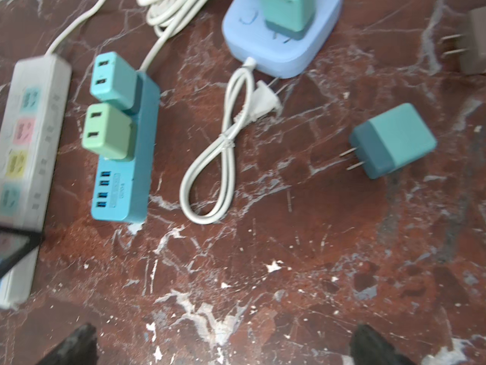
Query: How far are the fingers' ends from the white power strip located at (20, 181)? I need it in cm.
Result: 34.8 centimeters
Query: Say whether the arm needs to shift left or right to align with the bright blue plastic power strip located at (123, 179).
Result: left
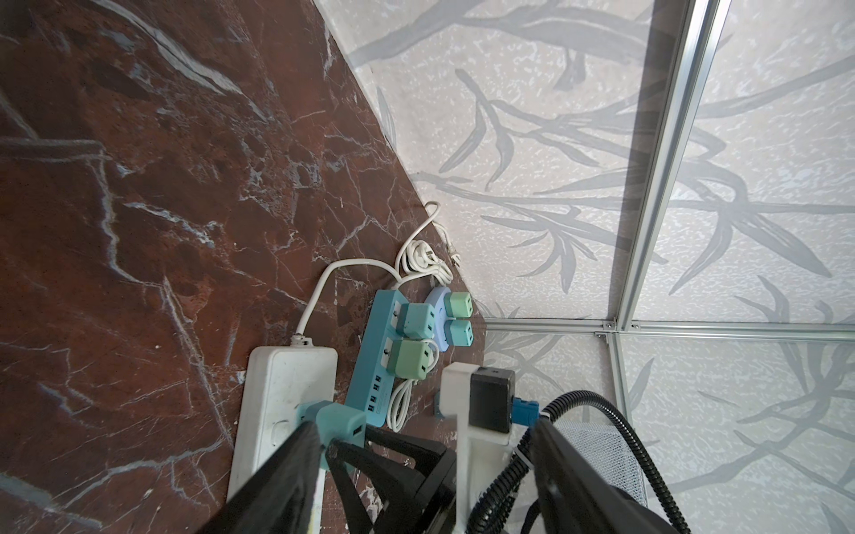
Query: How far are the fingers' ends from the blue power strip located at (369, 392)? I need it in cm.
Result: 27.7 centimeters
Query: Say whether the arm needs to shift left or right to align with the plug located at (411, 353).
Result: left
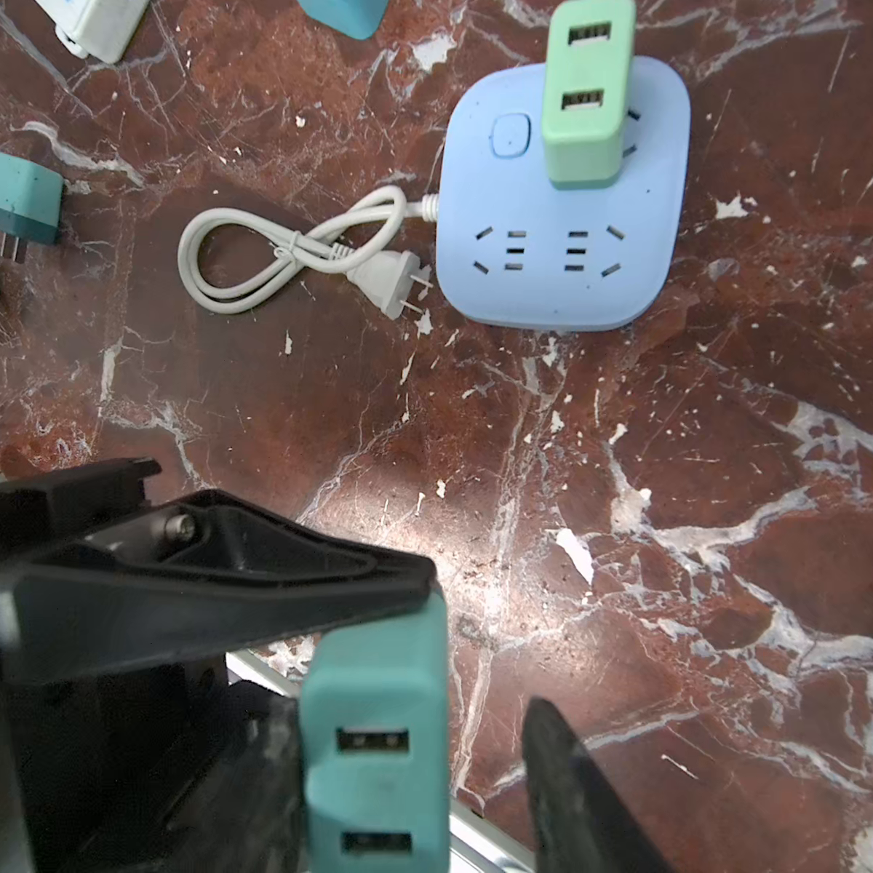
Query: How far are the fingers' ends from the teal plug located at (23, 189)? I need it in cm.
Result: 38.3 centimeters
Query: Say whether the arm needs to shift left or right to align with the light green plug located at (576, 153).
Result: right
